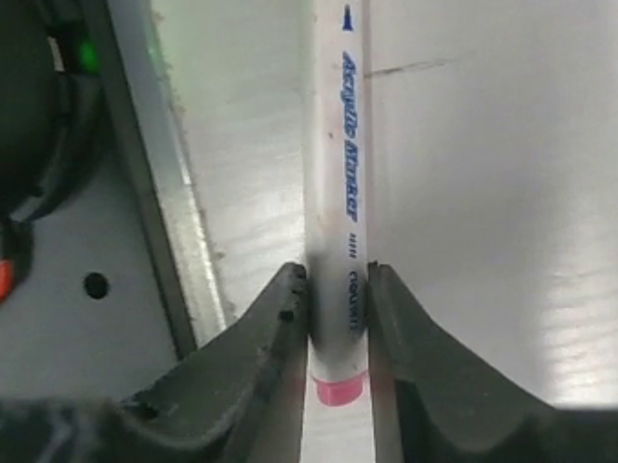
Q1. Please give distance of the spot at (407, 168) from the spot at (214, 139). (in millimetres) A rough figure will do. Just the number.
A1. 41

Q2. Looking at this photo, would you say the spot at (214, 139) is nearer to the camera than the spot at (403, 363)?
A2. nope

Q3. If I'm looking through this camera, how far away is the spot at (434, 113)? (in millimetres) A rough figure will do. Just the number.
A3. 140

